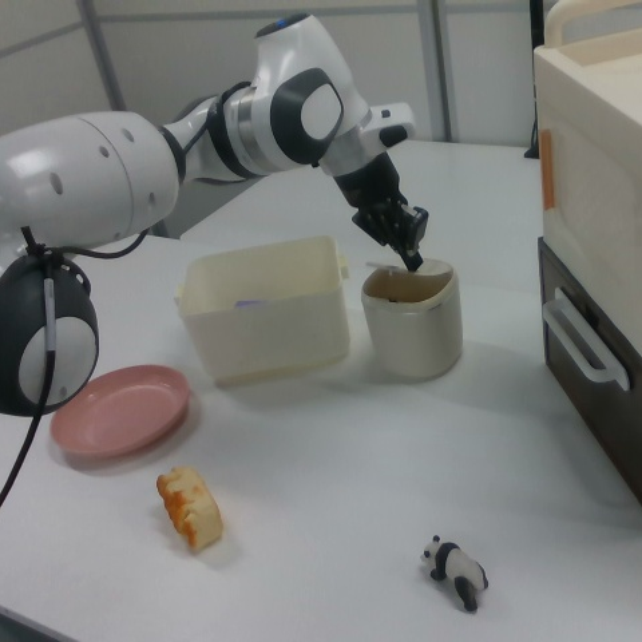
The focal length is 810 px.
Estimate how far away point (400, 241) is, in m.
1.065
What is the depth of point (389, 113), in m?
0.975
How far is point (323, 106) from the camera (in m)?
0.875
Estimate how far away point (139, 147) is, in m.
0.674
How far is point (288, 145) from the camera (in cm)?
85.4
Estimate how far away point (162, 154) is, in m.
0.694
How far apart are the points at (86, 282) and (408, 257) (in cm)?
51.9
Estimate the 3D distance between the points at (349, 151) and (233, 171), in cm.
13.9
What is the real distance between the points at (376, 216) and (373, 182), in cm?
7.2
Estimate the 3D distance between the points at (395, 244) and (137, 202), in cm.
45.4
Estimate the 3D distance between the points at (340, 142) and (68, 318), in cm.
44.7
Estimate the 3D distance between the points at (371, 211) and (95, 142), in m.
0.447
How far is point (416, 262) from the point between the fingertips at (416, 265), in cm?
1.9
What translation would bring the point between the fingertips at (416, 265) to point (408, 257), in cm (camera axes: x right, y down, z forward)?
-1.1, -0.9, -2.3
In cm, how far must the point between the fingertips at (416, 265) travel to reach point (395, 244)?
4.9
